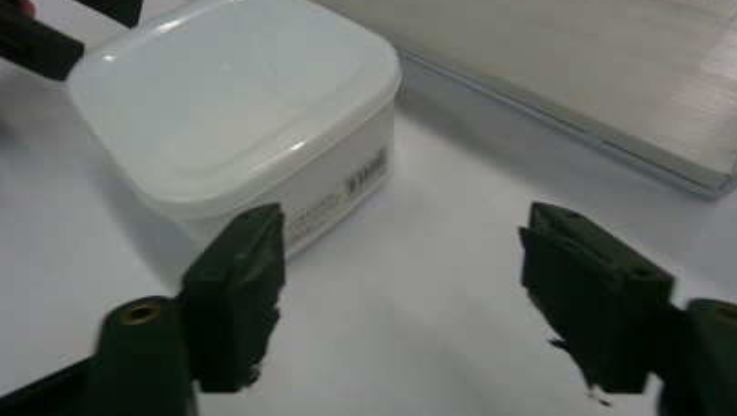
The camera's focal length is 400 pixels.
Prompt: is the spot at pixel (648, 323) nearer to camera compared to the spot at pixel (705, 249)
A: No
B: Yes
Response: B: Yes

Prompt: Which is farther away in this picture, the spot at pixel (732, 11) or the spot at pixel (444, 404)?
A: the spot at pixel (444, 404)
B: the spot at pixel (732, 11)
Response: B: the spot at pixel (732, 11)

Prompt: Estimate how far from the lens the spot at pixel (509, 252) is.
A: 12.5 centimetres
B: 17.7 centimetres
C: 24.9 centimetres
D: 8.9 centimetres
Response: B: 17.7 centimetres

